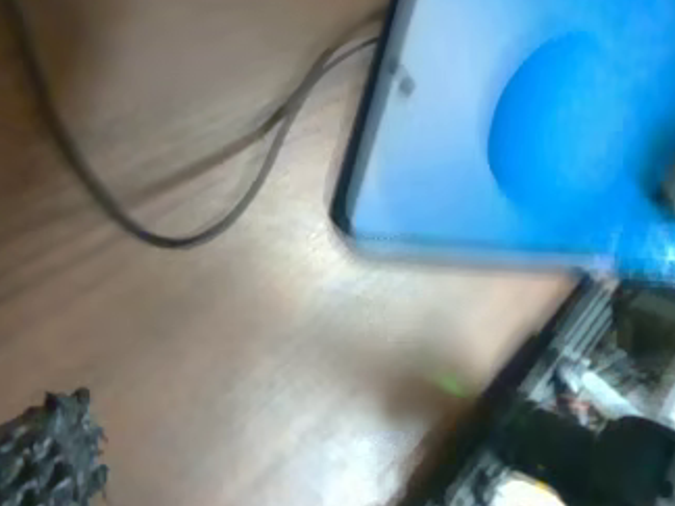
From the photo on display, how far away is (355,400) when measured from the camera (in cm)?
45.8

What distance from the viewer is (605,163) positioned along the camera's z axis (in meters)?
0.170

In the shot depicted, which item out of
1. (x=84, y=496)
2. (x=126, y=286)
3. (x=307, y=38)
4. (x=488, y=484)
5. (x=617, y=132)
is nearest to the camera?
(x=84, y=496)

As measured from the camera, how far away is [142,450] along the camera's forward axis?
0.350 meters

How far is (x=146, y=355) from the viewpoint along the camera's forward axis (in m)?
0.339

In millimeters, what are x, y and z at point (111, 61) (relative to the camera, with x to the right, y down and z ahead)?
(-94, -81, 294)

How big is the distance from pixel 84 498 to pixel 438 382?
0.450 metres

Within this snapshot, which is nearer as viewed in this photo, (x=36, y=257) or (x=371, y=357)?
(x=36, y=257)

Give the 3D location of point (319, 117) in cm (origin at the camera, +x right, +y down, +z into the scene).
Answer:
(-0.9, -7.6, 38.0)

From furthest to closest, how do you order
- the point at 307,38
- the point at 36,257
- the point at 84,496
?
the point at 307,38
the point at 36,257
the point at 84,496

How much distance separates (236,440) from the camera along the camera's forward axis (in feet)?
1.282

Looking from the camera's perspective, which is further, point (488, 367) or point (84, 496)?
point (488, 367)

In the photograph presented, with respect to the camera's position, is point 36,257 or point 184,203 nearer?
point 36,257

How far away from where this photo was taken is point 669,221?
0.594 feet

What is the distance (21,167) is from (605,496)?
1.435 feet

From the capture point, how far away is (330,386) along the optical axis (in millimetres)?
436

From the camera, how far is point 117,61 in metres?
0.296

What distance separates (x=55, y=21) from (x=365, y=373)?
28.3 centimetres

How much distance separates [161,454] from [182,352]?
5.2 centimetres

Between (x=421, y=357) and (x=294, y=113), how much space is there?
220 millimetres

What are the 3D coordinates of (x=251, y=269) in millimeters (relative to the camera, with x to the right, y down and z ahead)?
(-45, 8, 371)

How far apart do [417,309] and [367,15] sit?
0.208 m

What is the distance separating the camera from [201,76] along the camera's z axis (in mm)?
324
